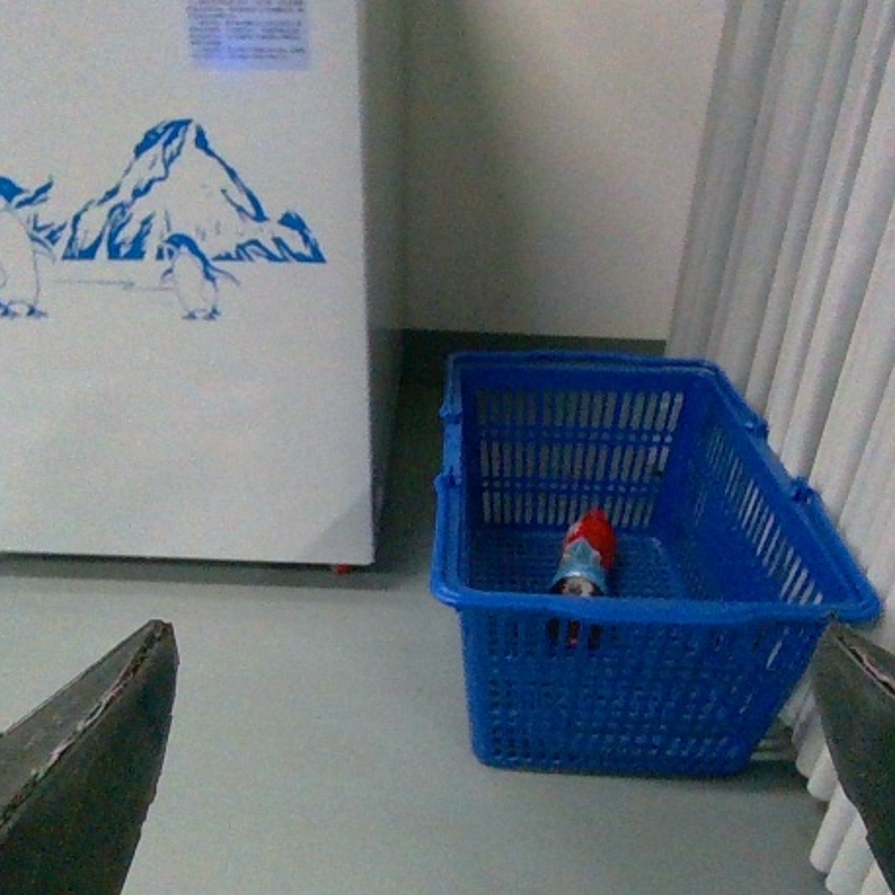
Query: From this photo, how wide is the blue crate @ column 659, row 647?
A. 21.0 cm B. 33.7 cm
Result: B.
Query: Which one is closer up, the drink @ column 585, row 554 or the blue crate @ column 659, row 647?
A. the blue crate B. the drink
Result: A.
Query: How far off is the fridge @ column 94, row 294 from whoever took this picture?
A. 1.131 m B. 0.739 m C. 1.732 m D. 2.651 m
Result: B.
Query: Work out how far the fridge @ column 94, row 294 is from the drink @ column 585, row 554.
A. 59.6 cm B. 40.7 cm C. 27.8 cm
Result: A.
